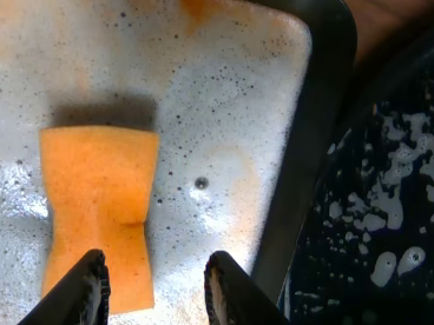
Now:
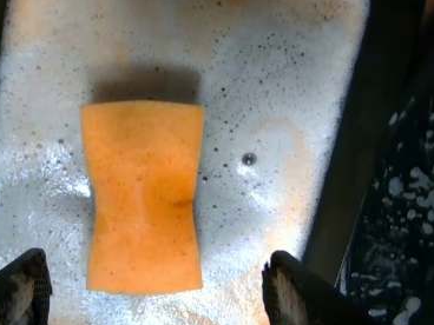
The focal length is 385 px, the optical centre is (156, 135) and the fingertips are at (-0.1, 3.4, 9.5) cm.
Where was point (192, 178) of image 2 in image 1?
[145, 201]
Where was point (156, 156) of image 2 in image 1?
[112, 179]
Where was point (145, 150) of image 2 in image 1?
[102, 173]
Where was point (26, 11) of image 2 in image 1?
out of view
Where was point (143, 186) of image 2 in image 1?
[98, 208]
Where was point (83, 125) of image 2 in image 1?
[42, 147]
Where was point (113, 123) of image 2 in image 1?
[72, 146]
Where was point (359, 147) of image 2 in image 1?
[301, 174]
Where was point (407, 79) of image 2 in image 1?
[341, 115]
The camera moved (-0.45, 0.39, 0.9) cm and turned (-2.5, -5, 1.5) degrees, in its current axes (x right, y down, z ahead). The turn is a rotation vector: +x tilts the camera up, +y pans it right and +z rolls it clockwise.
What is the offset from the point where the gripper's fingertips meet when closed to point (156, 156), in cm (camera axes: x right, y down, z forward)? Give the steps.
Match in image 1: (112, 179)
Lens distortion: small
Without the rotation = (112, 179) rotated by (2.5, 5, -1.5) degrees = (147, 163)
Shift in x = 147 − 156 = -9 px, too small to triangulate
Depth by eye ≈ 16.9 cm
Right of the camera = (x − centre x) × depth ÷ focal length = (156 − 156) × 16.9 ÷ 385 = 0.0 cm
Down from the camera = (y − centre y) × depth ÷ focal length = (156 − 135) × 16.9 ÷ 385 = 0.9 cm
From the fingertips = (right, down, depth) − fingertips = (0.0, 0.9, 16.9) − (-0.1, 3.4, 9.5) = (0.1, -2.5, 7.4) cm
Between the fingers? no
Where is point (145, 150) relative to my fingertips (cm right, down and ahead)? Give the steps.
Match in image 1: (102, 173)
Lens distortion: small
Without the rotation = (102, 173) rotated by (2.5, 5, -1.5) degrees = (137, 157)
Shift in x = 137 − 145 = -8 px, too small to triangulate
Depth by eye ≈ 16.9 cm
Right of the camera = (x − centre x) × depth ÷ focal length = (145 − 156) × 16.9 ÷ 385 = -0.5 cm
Down from the camera = (y − centre y) × depth ÷ focal length = (150 − 135) × 16.9 ÷ 385 = 0.7 cm
From the fingertips = (right, down, depth) − fingertips = (-0.5, 0.7, 16.9) − (-0.1, 3.4, 9.5) = (-0.4, -2.7, 7.4) cm
Between the fingers? no
